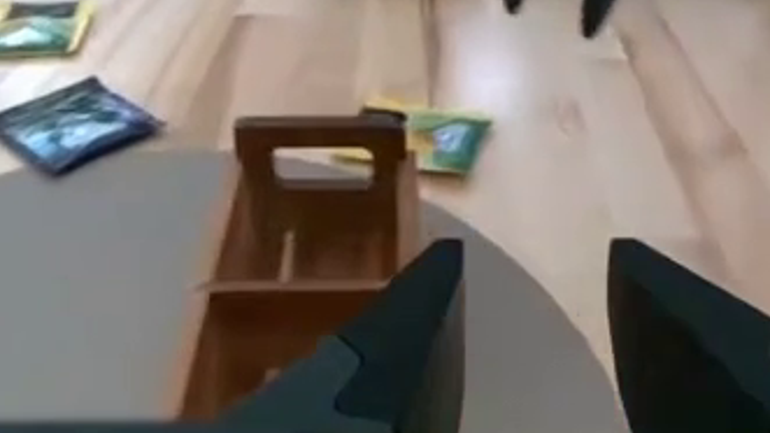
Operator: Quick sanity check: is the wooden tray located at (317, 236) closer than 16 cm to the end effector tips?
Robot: Nope
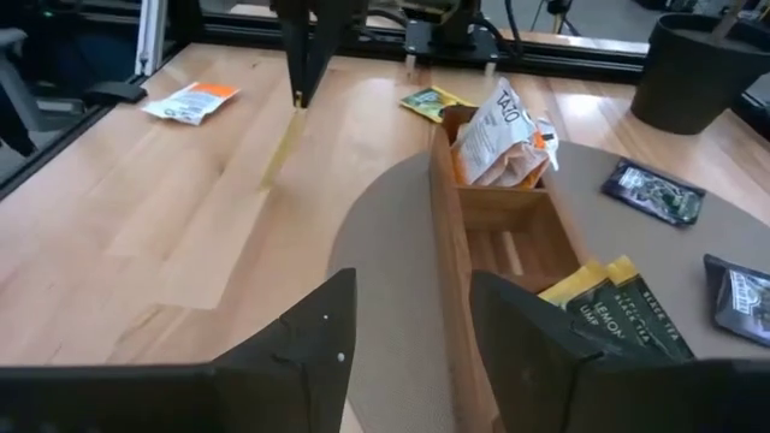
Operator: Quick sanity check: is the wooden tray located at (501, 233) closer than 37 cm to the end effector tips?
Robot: Yep
